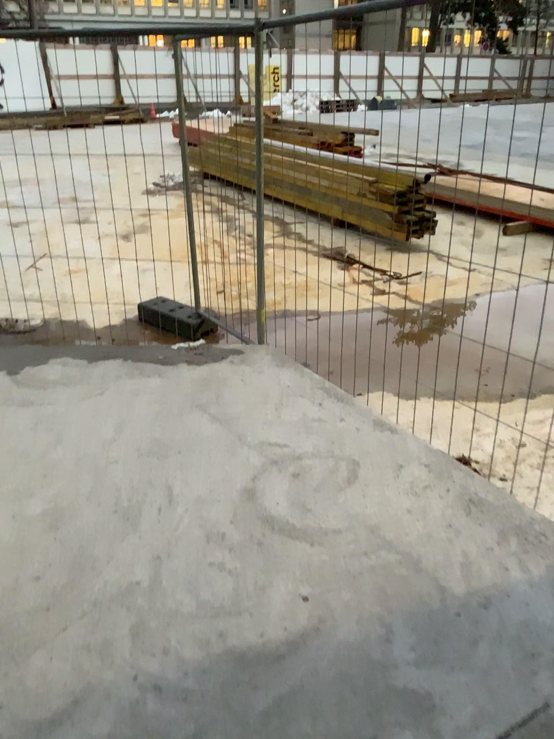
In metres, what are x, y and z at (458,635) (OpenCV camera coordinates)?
(0.50, 0.75, 1.68)

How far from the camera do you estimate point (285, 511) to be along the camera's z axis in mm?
2230

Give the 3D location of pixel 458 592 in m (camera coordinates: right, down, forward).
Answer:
(0.54, 0.68, 1.82)

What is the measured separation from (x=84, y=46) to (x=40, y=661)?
2.86 meters

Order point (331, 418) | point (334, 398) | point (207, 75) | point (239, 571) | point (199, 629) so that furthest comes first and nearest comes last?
1. point (207, 75)
2. point (334, 398)
3. point (331, 418)
4. point (239, 571)
5. point (199, 629)

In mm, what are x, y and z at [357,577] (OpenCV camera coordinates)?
(254, 669, 1897)

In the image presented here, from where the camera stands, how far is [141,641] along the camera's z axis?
172cm

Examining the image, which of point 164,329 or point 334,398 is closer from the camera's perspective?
point 334,398

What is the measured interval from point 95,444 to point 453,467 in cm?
155

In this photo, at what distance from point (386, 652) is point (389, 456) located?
1.01 m

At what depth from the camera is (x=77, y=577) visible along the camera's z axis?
1.96 meters

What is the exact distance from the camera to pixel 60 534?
217cm

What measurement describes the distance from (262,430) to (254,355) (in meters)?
0.91

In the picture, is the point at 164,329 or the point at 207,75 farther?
the point at 164,329

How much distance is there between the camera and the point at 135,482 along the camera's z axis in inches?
96.5

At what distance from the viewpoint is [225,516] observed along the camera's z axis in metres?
2.22

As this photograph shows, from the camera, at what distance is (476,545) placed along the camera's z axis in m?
2.01

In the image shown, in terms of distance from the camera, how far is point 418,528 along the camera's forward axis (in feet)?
6.89

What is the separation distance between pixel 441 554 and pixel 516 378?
73.8 inches

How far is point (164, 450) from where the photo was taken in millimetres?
2672

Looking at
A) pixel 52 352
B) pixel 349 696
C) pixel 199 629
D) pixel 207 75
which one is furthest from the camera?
pixel 52 352

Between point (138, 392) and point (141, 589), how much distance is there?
4.85 feet

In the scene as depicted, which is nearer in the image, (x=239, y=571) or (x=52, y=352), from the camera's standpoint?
(x=239, y=571)
